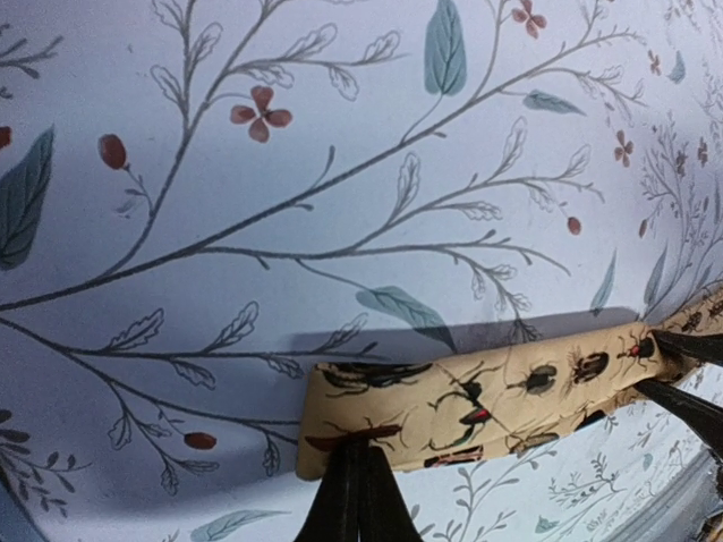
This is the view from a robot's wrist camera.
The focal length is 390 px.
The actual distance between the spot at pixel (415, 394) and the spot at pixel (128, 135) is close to 0.090m.
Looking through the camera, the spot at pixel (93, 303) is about 0.071m away.
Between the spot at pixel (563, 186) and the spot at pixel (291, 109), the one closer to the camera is the spot at pixel (291, 109).
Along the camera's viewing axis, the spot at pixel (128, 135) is 0.067m out.
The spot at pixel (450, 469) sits 0.118m from the camera.
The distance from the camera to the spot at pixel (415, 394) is 0.094m.
